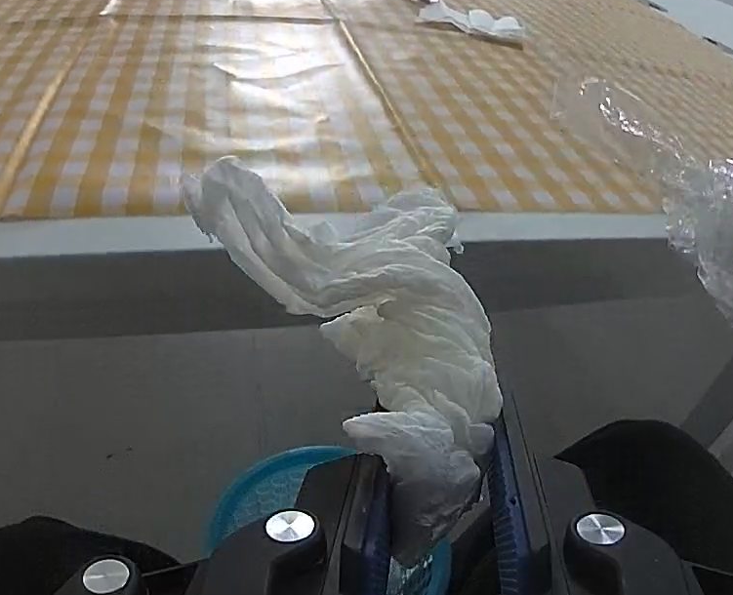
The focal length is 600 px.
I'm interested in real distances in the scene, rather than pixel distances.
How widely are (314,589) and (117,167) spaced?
22.2 centimetres

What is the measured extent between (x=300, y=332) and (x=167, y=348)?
275mm

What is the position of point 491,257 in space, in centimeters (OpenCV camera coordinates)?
(5.3, -1.7, 25.2)

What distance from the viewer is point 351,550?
79mm

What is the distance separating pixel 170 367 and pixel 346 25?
0.841 m

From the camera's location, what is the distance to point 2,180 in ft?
0.744

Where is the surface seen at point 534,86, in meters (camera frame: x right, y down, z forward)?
(0.120, -0.154, 0.405)

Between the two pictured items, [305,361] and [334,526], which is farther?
[305,361]

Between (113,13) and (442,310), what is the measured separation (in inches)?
16.67

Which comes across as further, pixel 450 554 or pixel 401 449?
pixel 450 554

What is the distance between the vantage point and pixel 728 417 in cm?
57.1

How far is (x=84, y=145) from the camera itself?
25.7cm

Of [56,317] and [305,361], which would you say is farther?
[305,361]

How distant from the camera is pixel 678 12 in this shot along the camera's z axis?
0.928 meters

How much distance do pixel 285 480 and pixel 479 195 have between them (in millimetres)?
565

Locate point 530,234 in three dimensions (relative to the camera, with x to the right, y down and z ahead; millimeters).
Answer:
(72, -28, 256)

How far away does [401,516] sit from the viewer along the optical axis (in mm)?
104

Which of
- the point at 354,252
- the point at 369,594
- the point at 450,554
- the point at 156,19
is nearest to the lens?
the point at 369,594

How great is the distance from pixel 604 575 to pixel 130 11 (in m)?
0.485

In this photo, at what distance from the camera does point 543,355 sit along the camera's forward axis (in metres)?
1.286

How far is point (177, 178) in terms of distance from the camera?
0.245m

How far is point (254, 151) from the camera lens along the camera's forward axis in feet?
0.887

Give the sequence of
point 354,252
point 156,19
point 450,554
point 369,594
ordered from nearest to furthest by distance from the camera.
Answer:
point 369,594, point 354,252, point 156,19, point 450,554
